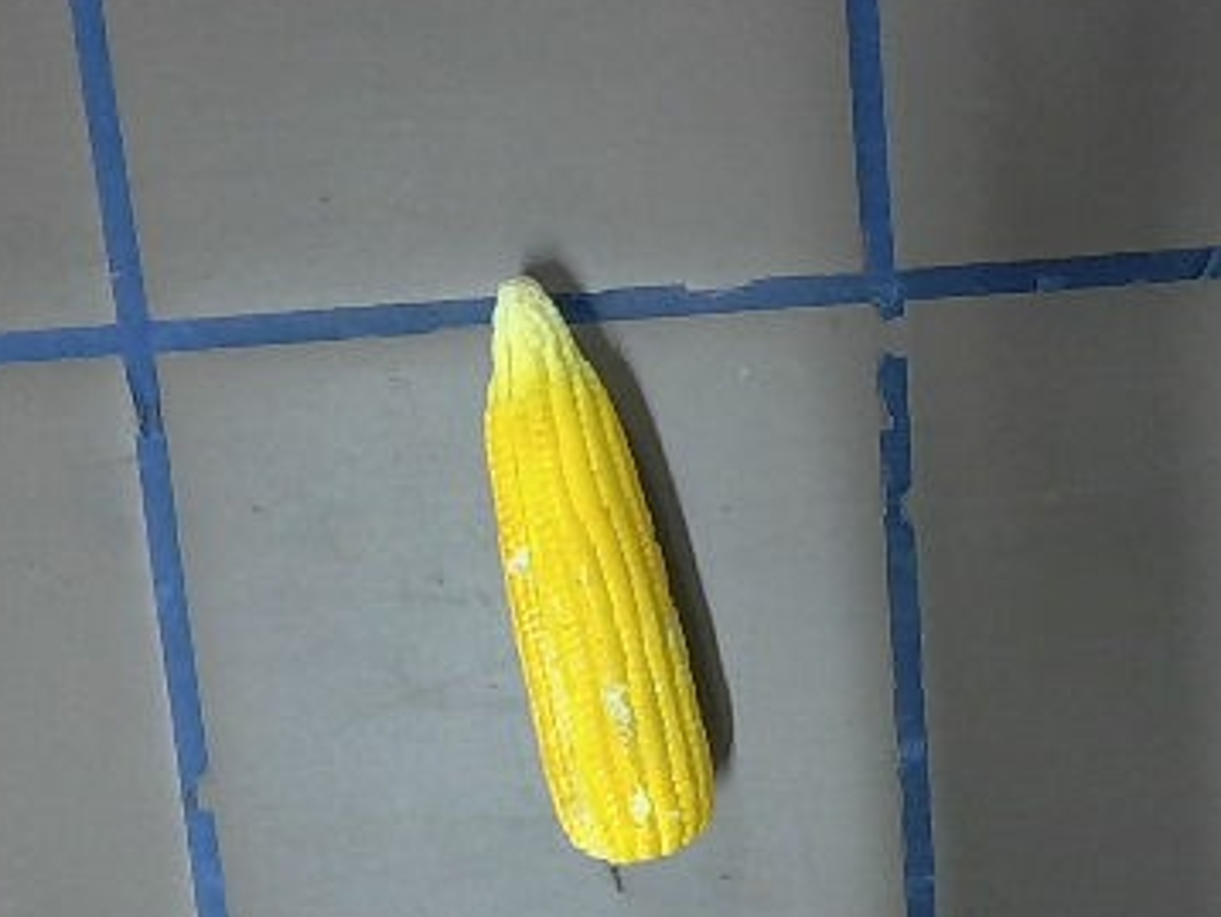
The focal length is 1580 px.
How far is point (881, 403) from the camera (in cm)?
50.9
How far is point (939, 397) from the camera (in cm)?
50.9
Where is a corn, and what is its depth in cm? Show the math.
Position in the image: (601, 639)
Endpoints: (522, 282), (647, 858)
Size in pixels = √((647 − 522)² + (858 − 282)²) = 589 px
Physical size ≈ 19.0 cm
Depth = focal length × physical size ÷ size in pixels = 1580 × 19.0 ÷ 589 = 51.0 cm
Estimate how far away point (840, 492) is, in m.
0.51
